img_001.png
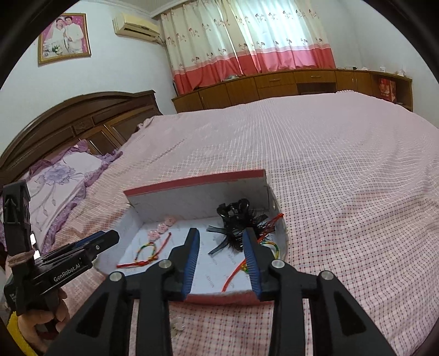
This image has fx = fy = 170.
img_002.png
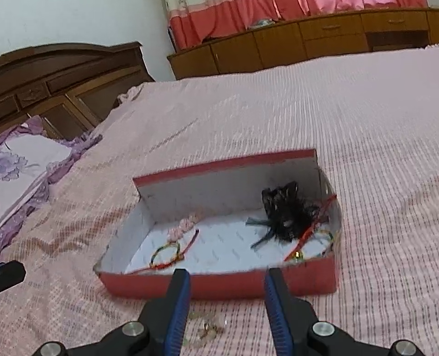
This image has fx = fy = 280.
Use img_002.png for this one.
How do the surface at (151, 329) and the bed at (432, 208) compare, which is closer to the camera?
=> The surface at (151, 329)
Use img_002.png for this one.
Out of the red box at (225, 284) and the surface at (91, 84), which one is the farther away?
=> The surface at (91, 84)
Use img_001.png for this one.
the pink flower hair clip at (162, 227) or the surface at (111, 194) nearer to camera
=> The pink flower hair clip at (162, 227)
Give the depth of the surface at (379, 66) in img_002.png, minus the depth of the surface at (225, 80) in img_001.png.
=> -1001 millimeters
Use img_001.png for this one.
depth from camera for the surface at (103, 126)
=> 921 millimeters
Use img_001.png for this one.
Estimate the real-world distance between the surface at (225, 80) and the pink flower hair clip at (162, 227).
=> 2140 millimeters
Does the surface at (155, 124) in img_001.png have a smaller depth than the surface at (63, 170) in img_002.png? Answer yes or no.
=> No
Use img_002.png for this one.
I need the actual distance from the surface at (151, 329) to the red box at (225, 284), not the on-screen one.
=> 183 millimeters
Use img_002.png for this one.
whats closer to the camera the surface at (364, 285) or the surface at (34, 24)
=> The surface at (364, 285)
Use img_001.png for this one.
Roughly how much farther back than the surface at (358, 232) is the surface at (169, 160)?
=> 417 millimeters
